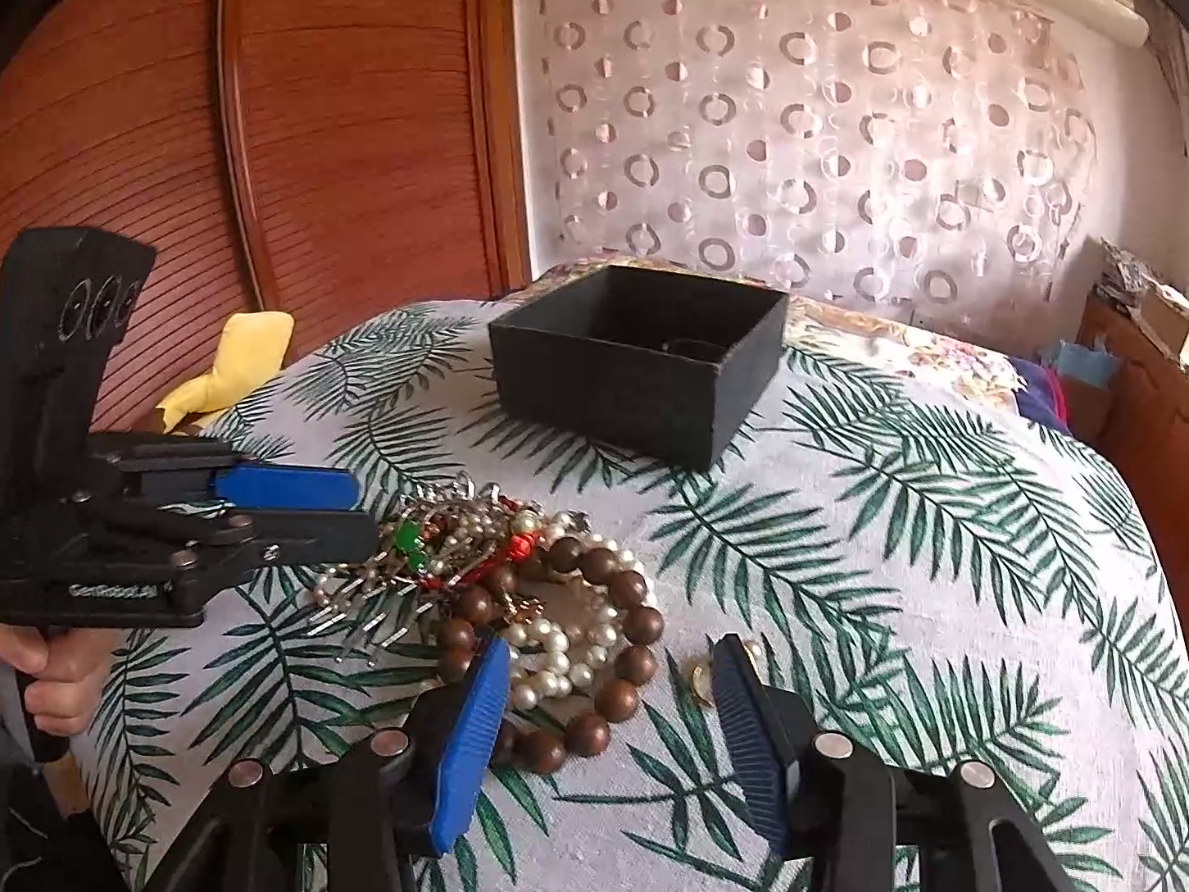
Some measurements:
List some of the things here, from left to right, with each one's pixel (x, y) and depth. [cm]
yellow cloth: [251, 348], 52.3 cm
green pendant: [407, 540], 18.9 cm
brown wooden bead bracelet: [570, 683], 15.1 cm
black box: [669, 366], 20.6 cm

